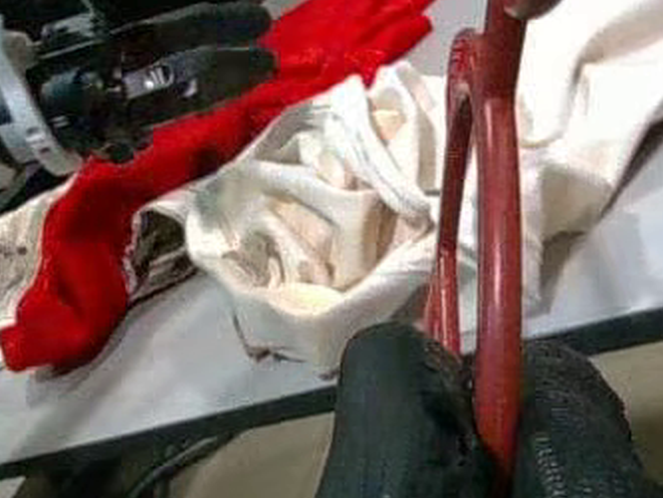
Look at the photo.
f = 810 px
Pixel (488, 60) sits eight centimetres from the camera.
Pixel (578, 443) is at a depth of seven centimetres.
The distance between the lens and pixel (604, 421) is seven centimetres.
